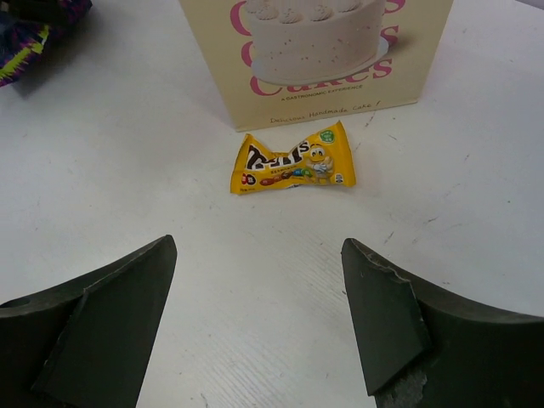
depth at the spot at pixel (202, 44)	285 millimetres.
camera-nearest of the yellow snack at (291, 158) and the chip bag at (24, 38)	The yellow snack.
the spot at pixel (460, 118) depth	352 millimetres.
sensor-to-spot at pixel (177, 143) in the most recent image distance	402 millimetres.
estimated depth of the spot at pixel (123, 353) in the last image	99 millimetres.
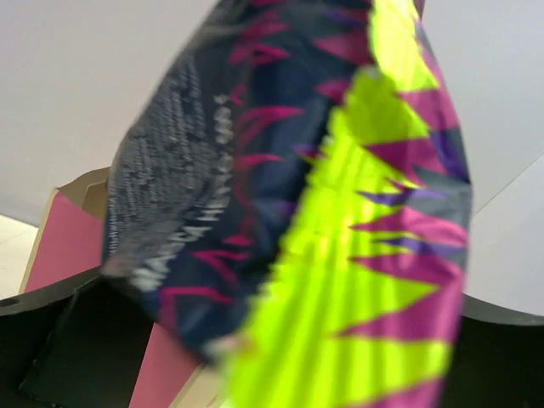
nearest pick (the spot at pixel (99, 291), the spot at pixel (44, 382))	The spot at pixel (44, 382).
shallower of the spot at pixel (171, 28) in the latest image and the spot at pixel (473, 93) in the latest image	The spot at pixel (171, 28) in the latest image.
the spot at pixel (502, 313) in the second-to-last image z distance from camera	74 millimetres.
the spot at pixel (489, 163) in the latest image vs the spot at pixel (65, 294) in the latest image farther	The spot at pixel (489, 163) in the latest image.
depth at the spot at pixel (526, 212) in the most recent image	487 millimetres.
